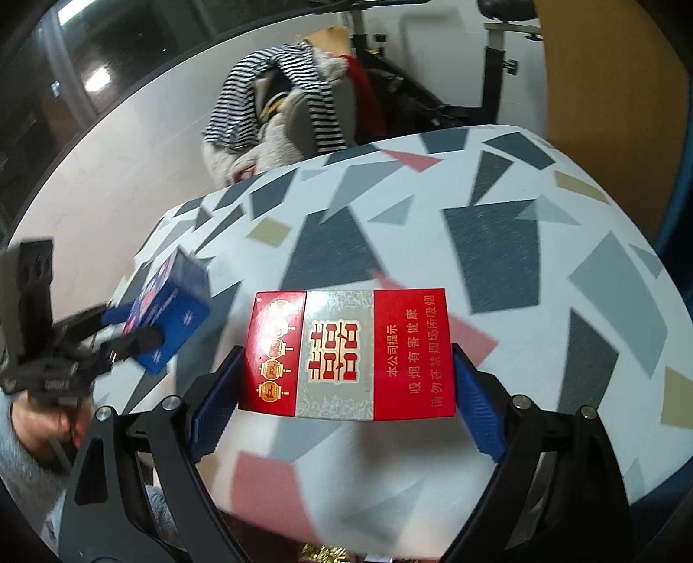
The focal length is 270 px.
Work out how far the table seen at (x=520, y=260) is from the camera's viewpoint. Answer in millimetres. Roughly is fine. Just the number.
210
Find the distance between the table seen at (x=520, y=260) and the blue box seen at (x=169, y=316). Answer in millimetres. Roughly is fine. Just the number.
291
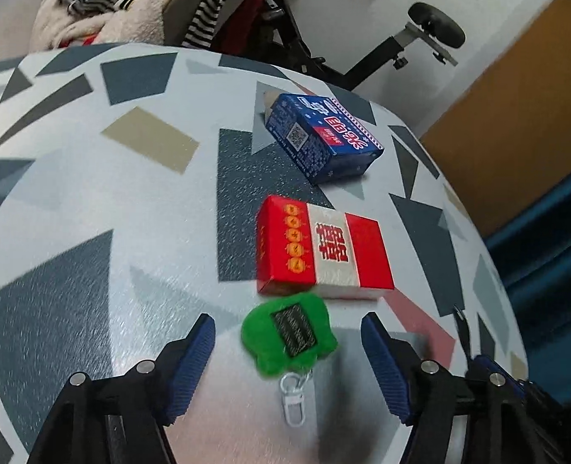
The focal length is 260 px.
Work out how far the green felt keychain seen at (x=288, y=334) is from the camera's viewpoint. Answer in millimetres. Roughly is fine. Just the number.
118
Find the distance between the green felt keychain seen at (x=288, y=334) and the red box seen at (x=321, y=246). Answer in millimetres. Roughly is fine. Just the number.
56
